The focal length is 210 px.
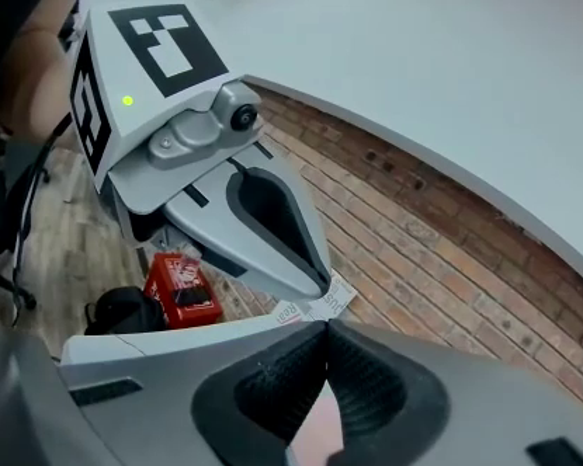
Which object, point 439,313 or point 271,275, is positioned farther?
point 439,313

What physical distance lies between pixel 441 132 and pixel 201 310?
1013mm

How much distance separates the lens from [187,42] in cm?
8.5

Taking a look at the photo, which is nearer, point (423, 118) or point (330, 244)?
point (423, 118)

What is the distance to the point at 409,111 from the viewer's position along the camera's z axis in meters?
0.47

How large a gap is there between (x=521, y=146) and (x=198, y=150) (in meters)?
0.64

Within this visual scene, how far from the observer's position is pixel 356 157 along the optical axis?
2.274 feet

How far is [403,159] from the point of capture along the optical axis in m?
0.60

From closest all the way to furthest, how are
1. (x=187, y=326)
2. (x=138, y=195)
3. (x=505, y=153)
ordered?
1. (x=138, y=195)
2. (x=505, y=153)
3. (x=187, y=326)

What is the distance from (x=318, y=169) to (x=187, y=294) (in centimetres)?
72.2

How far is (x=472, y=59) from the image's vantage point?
373mm

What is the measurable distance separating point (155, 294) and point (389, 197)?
1.01 meters

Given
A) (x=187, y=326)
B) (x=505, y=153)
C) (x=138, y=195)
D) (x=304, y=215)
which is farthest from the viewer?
(x=187, y=326)

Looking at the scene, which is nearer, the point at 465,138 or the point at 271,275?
the point at 271,275

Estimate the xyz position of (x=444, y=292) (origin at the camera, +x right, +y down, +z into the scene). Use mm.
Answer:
(412, 174, 484)

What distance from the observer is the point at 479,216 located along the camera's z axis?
453 millimetres

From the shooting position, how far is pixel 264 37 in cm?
97.6

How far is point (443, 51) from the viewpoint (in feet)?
1.40

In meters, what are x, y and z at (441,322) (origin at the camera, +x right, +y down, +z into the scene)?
(0.401, 0.256, 0.475)

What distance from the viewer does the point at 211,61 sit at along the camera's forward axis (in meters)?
0.10

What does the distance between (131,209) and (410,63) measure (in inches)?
31.16

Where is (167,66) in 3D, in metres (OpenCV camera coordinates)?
(-0.062, -0.076, 0.079)

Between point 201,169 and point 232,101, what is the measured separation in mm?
40
